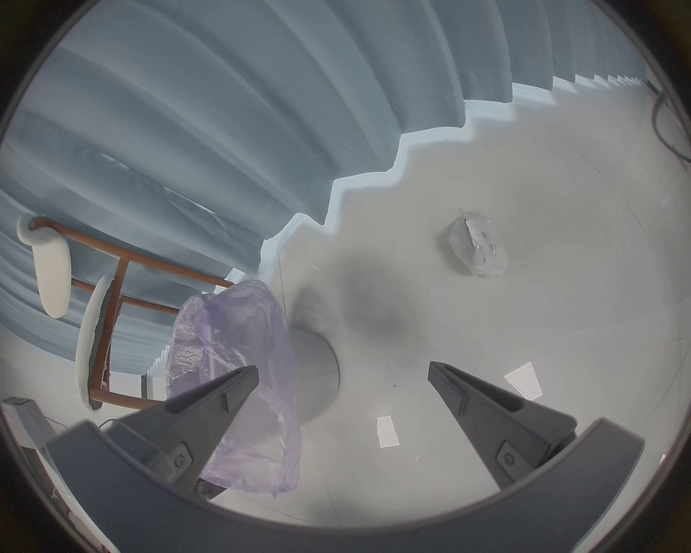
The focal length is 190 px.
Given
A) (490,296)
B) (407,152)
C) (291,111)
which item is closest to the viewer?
(490,296)

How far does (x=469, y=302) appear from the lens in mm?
248

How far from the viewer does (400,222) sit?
1.163ft

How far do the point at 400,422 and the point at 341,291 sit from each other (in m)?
0.26

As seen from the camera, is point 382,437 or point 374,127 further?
point 374,127

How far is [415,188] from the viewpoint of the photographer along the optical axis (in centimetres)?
35.5

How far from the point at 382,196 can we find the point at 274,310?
331 millimetres

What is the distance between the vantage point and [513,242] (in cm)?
23.0

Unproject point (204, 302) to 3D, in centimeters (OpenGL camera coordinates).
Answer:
(-15.1, -2.7, -17.2)

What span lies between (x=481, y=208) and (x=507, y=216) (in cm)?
4.9

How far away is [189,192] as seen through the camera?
31.8 centimetres

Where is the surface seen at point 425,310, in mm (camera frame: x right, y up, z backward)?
(130, -54, -282)

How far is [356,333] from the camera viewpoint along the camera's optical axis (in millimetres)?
332

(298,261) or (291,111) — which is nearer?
(291,111)

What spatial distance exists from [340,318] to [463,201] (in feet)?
1.06

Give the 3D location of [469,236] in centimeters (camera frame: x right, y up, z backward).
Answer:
(14.9, 4.8, -19.3)

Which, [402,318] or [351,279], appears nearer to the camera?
[402,318]

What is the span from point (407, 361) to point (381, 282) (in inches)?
5.68

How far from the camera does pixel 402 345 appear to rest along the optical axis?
285 mm

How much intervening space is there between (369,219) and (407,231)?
0.09 metres

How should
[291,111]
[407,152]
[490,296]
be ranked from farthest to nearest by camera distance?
[407,152] → [291,111] → [490,296]

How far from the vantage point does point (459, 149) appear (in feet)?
1.05

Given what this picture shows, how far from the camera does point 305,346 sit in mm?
293
